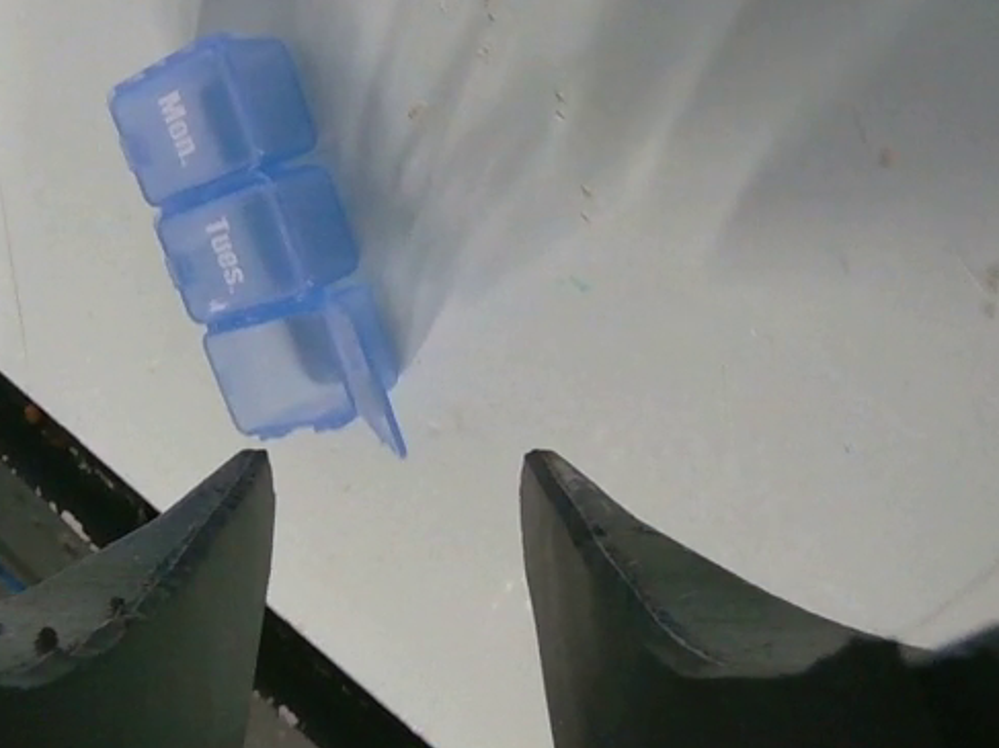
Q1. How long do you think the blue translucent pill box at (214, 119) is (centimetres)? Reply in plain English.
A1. close to 8.7 centimeters

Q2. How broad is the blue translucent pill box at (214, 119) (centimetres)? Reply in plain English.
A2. Around 4.3 centimeters, I'd say.

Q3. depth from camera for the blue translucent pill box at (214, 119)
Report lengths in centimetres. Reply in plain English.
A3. Somewhere near 18.2 centimeters.

